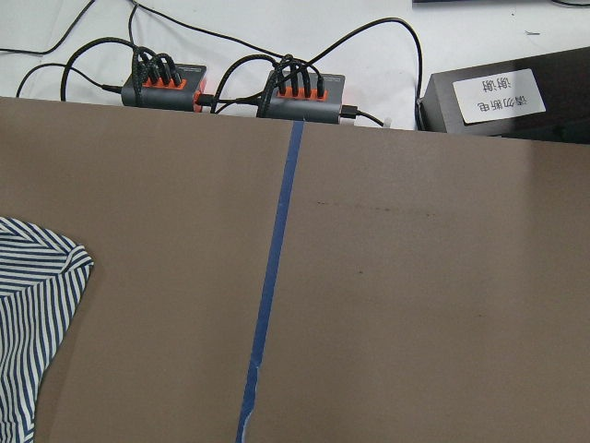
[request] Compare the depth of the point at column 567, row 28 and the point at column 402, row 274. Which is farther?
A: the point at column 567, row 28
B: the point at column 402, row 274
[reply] A: the point at column 567, row 28
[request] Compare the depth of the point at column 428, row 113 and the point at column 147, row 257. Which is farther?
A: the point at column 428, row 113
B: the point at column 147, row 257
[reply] A: the point at column 428, row 113
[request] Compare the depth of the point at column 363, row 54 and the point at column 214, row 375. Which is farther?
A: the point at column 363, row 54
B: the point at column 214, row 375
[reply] A: the point at column 363, row 54
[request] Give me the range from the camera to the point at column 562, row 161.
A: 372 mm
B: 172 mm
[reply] A: 372 mm
